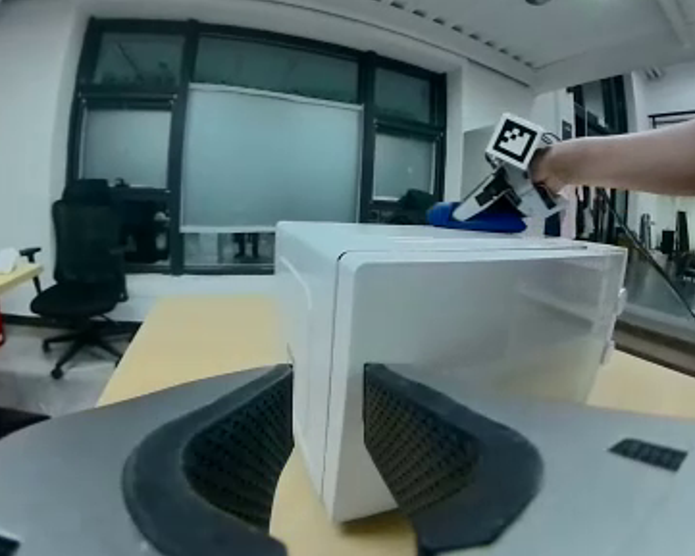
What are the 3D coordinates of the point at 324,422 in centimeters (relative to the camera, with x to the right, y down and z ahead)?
(-1.8, 11.8, 23.0)

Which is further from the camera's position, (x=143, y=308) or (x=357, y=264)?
(x=143, y=308)

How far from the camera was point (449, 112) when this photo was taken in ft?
9.143

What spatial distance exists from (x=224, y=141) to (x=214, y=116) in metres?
0.240

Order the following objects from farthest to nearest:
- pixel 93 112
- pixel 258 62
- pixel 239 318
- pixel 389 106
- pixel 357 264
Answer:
1. pixel 389 106
2. pixel 258 62
3. pixel 93 112
4. pixel 239 318
5. pixel 357 264

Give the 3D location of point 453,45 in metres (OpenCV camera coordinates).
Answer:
(1.131, -2.318, 2.301)

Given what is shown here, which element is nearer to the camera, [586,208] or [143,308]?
[143,308]

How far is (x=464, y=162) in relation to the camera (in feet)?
8.850

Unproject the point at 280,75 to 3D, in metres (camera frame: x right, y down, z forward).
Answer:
(-0.619, -1.861, 2.242)

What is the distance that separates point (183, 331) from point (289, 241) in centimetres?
44.2

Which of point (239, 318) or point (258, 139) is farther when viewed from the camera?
point (258, 139)

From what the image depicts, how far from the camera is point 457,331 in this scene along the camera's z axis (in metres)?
0.209

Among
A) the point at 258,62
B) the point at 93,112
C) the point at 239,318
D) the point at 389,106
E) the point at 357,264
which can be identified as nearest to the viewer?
the point at 357,264

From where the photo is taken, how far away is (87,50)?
1433 mm

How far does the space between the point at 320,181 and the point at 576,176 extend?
2470 millimetres

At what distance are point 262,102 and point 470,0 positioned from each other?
6.930 feet

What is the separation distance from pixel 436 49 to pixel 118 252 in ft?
10.724

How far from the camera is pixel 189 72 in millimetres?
1852

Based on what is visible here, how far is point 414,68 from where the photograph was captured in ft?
8.712

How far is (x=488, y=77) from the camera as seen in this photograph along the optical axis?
8.709ft

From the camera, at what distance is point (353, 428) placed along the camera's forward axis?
0.659 ft

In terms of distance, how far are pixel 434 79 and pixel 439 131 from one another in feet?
2.114

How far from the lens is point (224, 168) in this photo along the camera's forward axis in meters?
2.238
